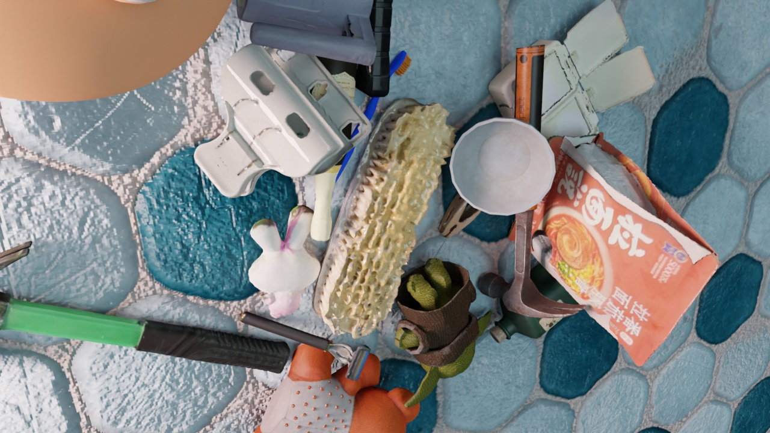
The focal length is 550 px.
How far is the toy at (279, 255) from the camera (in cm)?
58.1
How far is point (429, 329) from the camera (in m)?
0.62
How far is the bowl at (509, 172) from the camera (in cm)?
58.2
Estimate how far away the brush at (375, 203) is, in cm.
60.1
